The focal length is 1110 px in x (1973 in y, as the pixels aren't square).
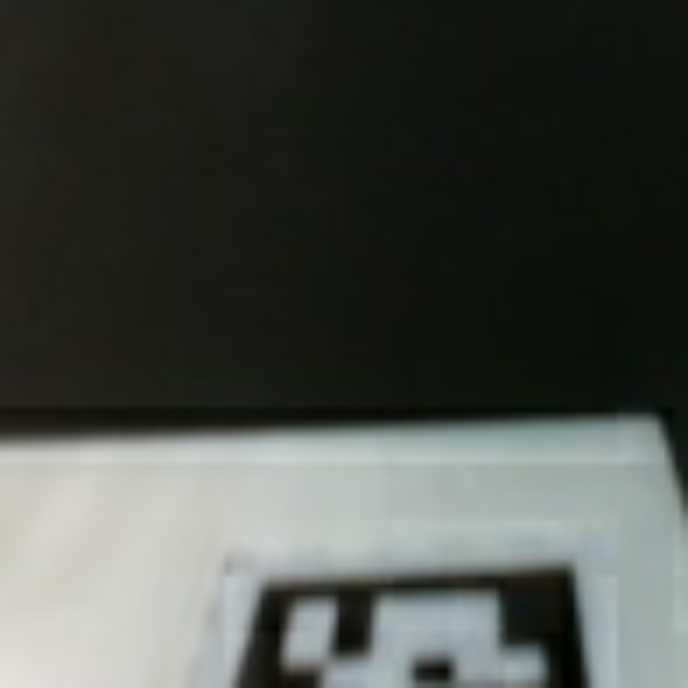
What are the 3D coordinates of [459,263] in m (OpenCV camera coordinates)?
(0.010, -0.004, 0.098)

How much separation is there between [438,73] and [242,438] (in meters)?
0.03

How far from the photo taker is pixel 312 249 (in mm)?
100

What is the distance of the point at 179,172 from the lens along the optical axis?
0.10 metres

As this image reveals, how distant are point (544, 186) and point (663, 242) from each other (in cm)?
1.1

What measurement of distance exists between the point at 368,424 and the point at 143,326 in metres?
0.02

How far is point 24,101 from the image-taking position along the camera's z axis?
0.330 feet

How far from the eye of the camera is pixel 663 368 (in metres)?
0.10

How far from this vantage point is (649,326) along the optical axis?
9.7 centimetres

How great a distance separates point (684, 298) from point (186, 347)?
4.5 centimetres

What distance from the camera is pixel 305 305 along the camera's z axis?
0.329 feet

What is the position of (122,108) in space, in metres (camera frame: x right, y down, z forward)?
(-0.019, -0.011, 0.100)

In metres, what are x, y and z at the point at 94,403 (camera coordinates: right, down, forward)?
(-0.022, 0.003, 0.104)

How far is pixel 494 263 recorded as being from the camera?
9.8cm

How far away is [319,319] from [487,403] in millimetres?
16

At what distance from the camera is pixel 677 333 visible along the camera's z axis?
0.317 ft

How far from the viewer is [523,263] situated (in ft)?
0.32

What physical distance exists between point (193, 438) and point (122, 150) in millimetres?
16
